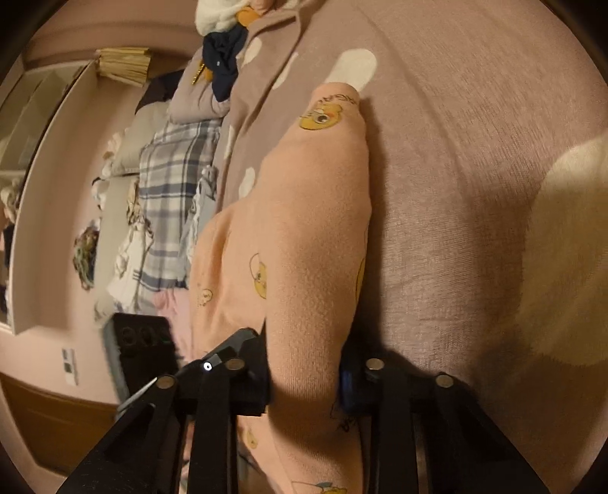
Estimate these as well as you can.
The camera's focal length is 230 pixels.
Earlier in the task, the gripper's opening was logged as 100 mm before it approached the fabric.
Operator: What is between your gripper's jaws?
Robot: Peach fabric with yellow cartoon prints
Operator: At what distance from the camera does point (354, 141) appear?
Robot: The distance between the lens and point (354, 141) is 9.4 cm.
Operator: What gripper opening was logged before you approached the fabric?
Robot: 100 mm
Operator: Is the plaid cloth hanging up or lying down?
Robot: The plaid cloth is lying down among other fabric items.
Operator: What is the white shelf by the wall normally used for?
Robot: Storing things
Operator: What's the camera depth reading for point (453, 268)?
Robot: In this image, the depth of point (453, 268) is roughly 6.5 cm.
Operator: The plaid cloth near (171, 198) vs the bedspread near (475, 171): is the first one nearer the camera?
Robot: no
